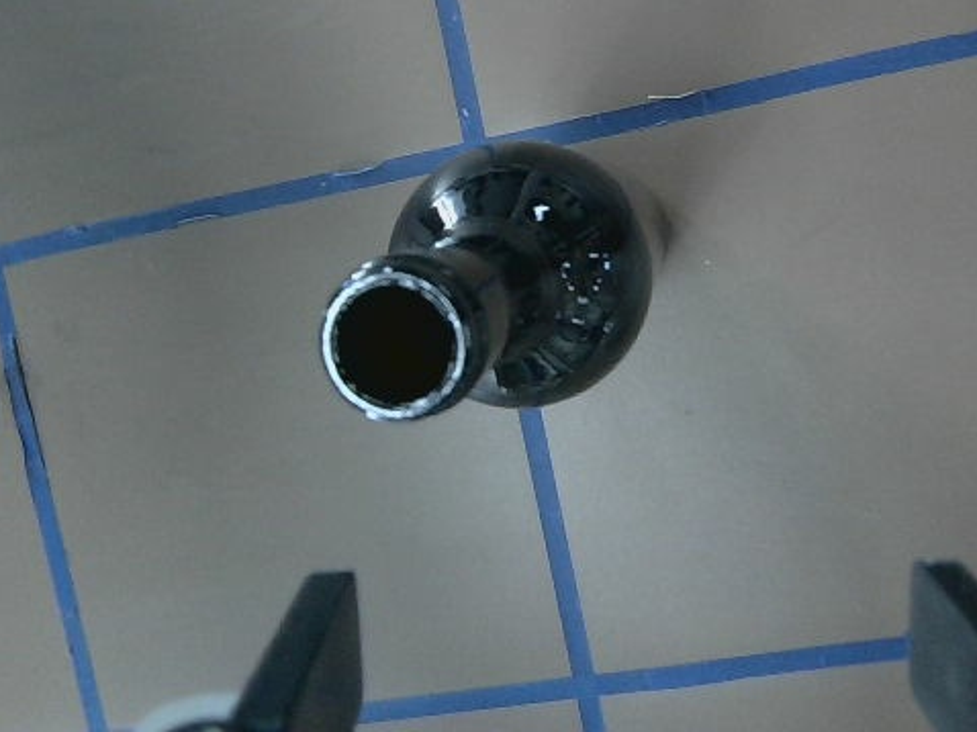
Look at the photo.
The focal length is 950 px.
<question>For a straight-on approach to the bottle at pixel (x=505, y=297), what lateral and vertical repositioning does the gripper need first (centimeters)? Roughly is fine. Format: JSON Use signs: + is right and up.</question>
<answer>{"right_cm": -2, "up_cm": 4}</answer>
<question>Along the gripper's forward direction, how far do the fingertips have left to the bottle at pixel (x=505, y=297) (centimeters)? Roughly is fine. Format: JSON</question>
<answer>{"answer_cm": 3}</answer>
